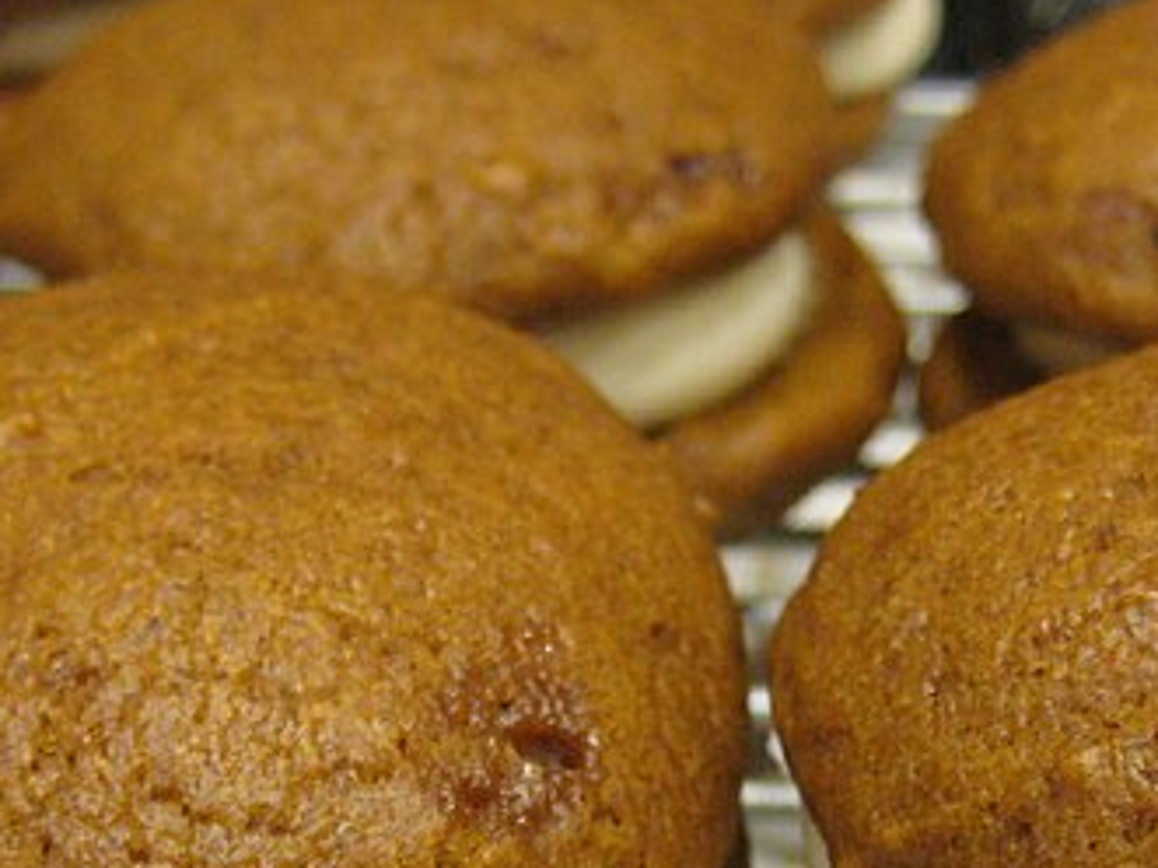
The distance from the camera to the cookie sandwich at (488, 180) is 0.25 m.
